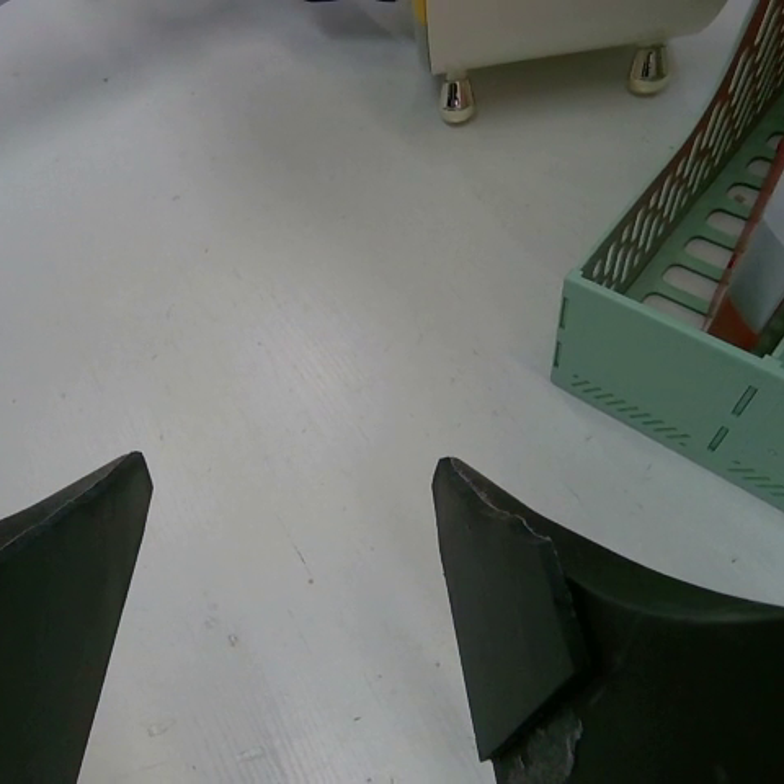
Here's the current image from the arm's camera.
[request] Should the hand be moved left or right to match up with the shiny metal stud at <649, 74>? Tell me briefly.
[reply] Going by the photo, right.
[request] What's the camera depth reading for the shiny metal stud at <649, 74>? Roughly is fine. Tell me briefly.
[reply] Looks like 0.42 m.
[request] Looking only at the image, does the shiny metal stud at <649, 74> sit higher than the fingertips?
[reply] Yes.
